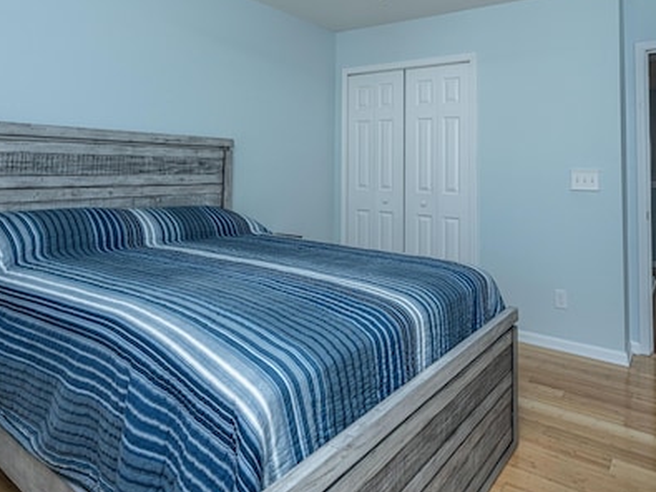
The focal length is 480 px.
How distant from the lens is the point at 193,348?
3.58 feet

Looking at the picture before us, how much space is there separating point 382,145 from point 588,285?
6.05 ft

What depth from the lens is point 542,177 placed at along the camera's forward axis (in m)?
3.42

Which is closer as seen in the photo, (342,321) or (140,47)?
(342,321)

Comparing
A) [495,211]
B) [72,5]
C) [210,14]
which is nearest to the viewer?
[72,5]

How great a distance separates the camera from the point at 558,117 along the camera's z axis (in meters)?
3.33

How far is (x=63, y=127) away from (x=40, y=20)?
20.8 inches

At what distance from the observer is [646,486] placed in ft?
6.55

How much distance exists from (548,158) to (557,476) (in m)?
2.12

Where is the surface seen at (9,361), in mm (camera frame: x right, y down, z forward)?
(-1034, 370, 1538)

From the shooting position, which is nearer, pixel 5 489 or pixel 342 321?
pixel 342 321

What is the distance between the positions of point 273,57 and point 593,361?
3050 mm

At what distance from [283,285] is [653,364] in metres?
2.81

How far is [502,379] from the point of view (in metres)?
2.04

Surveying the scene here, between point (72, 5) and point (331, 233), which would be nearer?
point (72, 5)

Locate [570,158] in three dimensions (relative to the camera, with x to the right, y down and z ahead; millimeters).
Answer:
(1619, -598, 3312)

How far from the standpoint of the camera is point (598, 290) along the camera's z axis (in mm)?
3294

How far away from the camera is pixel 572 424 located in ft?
8.03

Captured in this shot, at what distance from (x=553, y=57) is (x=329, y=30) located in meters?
1.84

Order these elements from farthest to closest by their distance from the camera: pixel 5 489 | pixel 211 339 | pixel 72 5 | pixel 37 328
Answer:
pixel 72 5, pixel 5 489, pixel 37 328, pixel 211 339

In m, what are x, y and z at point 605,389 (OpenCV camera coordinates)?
(1.53, 0.78, 2.86)

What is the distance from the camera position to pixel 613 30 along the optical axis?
10.1 feet

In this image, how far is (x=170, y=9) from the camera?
280cm
